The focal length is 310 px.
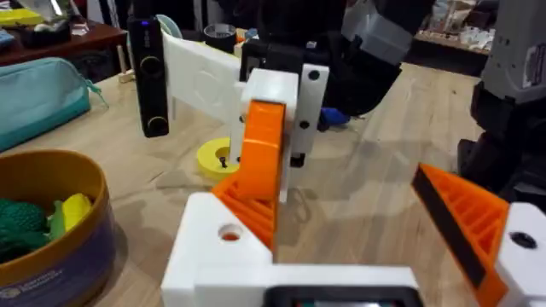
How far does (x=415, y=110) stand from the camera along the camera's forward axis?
2.074ft

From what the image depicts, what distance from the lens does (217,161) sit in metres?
0.44

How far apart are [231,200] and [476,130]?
585 mm

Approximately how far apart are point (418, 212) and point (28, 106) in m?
0.58

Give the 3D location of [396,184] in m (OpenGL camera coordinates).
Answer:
(0.178, -0.039, -0.440)

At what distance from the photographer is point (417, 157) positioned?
49.8 cm

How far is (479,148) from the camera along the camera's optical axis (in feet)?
1.32

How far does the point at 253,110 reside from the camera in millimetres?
166

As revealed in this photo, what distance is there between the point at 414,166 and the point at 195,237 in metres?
0.42

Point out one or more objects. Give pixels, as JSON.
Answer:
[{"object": "flat yellow ring", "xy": [217, 159]}]

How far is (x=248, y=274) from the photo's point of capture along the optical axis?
0.10 m

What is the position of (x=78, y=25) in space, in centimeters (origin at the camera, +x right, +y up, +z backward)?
(-81.9, 56.2, -132.6)

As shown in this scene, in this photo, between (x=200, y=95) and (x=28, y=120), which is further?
(x=28, y=120)

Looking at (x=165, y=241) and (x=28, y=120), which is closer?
(x=165, y=241)

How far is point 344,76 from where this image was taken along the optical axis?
0.919 feet

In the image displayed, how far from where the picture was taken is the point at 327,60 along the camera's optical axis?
0.22 metres

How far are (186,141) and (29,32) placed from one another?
0.98 metres

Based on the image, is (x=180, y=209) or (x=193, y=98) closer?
(x=193, y=98)
